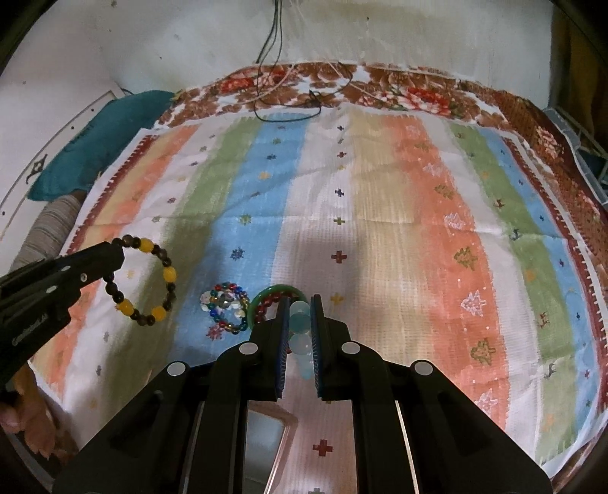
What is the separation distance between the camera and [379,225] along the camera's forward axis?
12.53 inches

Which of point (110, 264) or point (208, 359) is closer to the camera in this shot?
point (110, 264)

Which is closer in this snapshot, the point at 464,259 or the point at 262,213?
the point at 464,259

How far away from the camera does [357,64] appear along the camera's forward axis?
0.620 metres

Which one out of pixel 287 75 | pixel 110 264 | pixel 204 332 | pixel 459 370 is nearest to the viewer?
pixel 110 264

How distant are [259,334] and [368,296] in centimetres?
20.0

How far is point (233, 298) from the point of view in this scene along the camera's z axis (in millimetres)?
279

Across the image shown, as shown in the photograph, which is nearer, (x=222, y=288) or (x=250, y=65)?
(x=222, y=288)

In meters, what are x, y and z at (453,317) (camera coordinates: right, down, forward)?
(0.184, 0.085, 0.235)

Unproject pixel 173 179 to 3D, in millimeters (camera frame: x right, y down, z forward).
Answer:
(-292, -155, 450)

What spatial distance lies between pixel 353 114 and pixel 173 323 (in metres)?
0.590

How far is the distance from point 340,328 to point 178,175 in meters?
0.508

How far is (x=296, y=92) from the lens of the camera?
634mm

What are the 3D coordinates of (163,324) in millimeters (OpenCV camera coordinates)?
(-187, 102, 261)

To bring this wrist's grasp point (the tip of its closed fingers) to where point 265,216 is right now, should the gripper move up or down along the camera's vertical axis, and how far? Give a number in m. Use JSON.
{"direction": "up", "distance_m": 0.085}

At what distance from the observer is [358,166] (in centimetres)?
39.9

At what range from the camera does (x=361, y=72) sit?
0.608 m

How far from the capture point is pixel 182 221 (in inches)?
14.56

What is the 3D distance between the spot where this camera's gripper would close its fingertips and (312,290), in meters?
0.148

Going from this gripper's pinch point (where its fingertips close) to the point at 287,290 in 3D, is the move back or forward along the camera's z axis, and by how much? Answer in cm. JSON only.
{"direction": "forward", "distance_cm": 14.7}

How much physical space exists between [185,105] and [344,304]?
903 millimetres

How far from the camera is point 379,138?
0.455 metres

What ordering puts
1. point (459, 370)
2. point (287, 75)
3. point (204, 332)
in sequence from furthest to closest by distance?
1. point (287, 75)
2. point (204, 332)
3. point (459, 370)

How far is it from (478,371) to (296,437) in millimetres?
217

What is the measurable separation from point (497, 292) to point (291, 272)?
294mm

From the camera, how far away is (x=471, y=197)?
13.45 inches

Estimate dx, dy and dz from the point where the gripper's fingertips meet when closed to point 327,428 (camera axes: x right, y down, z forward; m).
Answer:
(0.023, 0.143, 0.052)
